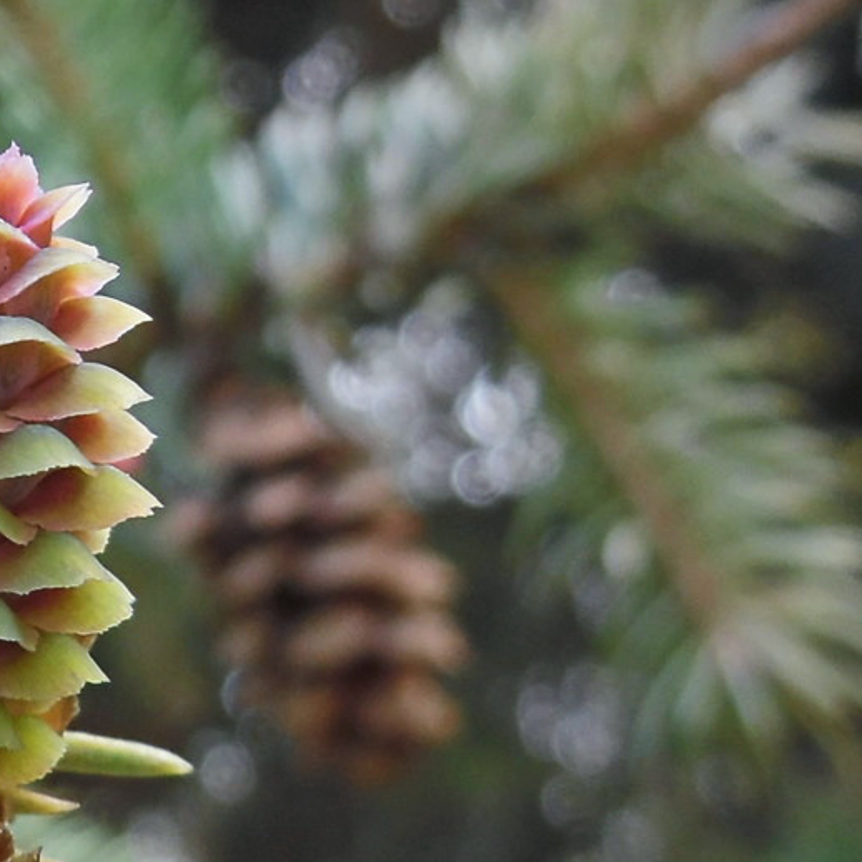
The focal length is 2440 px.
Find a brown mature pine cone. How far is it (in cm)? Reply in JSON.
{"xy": [322, 583], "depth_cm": 18.5}
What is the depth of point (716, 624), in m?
0.194
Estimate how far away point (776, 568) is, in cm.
19.8
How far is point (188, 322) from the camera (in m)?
0.188
